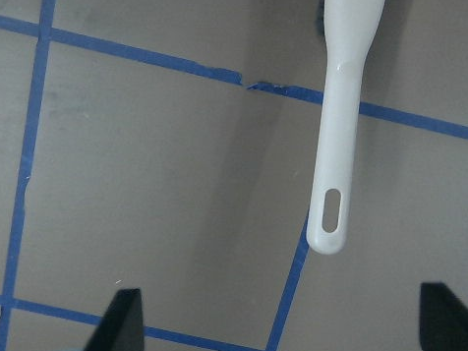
Prompt: Check: the brush handle near x=345, y=90 lies to the left of the end effector? Answer yes or no.
Response: no

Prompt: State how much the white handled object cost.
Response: Can't tell from the photo.

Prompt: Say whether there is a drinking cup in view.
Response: No, there is no drinking cup in view.

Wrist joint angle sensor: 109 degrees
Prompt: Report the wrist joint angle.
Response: 109 degrees

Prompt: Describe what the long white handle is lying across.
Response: The long white handle is lying across a blue line on the grey surface.

Prompt: how far forward must the claw go to be level with the brush handle near x=345, y=90
(in cm)
Response: 13.3 cm

